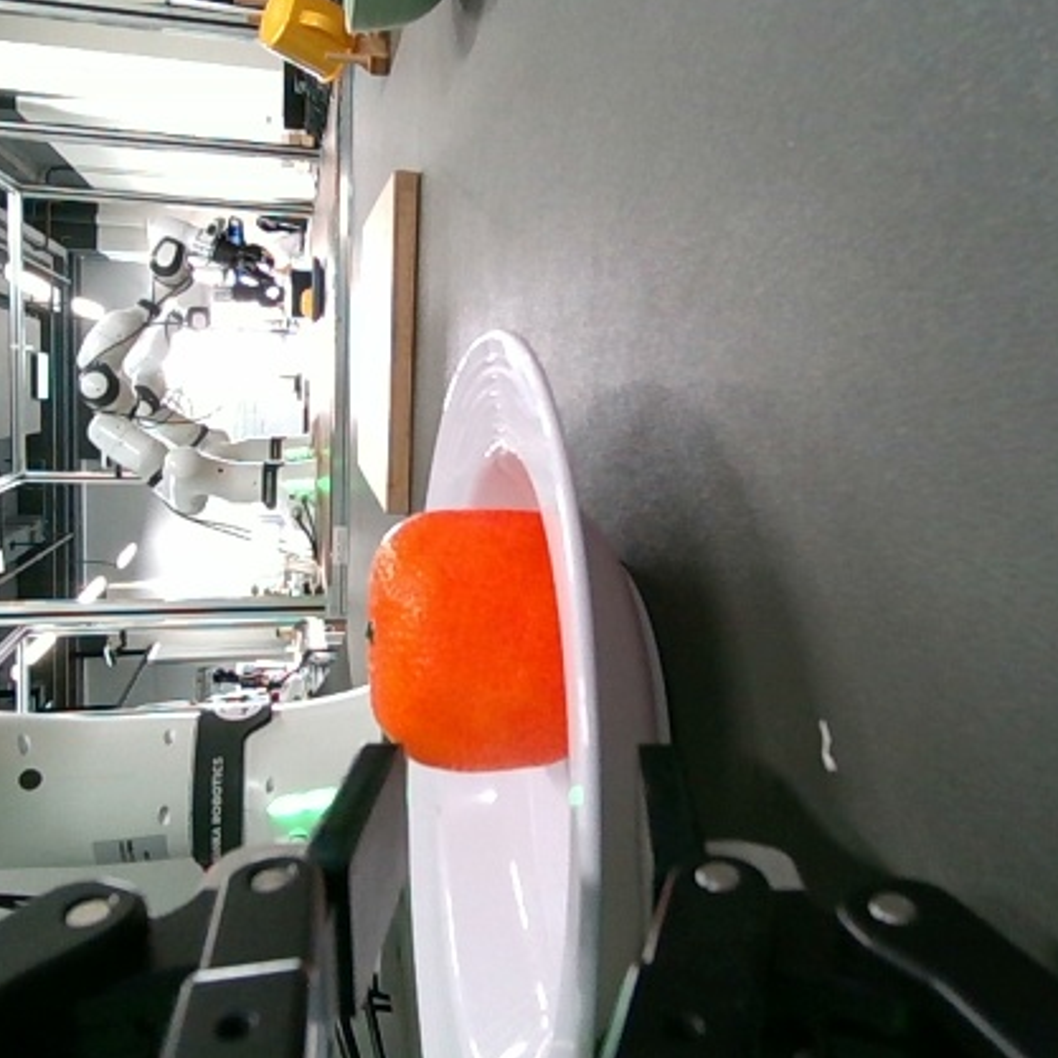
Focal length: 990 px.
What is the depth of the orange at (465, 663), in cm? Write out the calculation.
Real span ≈ 5.9 cm
Endpoints: (455, 512), (473, 770)
Apparent span = √((473 - 455)² + (770 - 512)²) = 259 px
Depth = focal length × real span / apparent span = 990 × 5.9 / 259 = 22.6 cm
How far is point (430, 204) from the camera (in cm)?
60.7
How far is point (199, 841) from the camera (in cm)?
71.9
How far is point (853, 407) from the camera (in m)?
0.151
